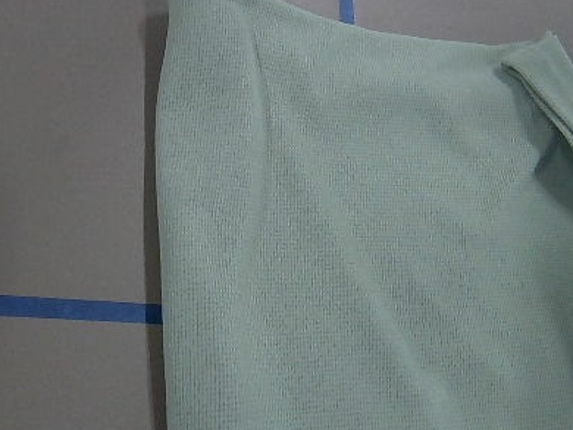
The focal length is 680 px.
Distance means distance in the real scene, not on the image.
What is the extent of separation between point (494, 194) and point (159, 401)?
245 millimetres

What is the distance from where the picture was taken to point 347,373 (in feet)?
1.217

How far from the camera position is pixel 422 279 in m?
0.407

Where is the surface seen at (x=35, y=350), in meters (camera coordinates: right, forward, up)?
(-0.118, 0.315, -0.064)

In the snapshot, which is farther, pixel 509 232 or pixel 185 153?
pixel 509 232

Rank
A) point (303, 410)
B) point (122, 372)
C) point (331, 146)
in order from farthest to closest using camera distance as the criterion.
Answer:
point (331, 146), point (303, 410), point (122, 372)

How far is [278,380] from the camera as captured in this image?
0.354 m

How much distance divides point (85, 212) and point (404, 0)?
26.7 cm

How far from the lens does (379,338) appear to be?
38.5 cm

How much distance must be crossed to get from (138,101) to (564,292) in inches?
11.12

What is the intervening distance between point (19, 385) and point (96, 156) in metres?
0.121

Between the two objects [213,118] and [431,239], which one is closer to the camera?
[213,118]

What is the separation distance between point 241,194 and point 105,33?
0.399ft

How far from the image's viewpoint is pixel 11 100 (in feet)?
1.135

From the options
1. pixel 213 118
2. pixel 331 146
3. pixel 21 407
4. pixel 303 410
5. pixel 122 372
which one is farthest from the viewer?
pixel 331 146

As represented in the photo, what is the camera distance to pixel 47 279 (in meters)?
0.326

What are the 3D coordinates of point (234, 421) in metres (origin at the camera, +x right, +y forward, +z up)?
(-0.026, 0.337, -0.101)

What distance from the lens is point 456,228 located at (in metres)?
0.427

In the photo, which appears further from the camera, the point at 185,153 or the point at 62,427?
the point at 185,153

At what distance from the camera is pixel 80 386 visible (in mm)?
319

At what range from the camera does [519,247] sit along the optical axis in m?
0.439

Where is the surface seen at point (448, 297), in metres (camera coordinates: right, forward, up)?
(0.093, 0.410, -0.047)

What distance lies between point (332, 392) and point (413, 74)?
0.213 metres
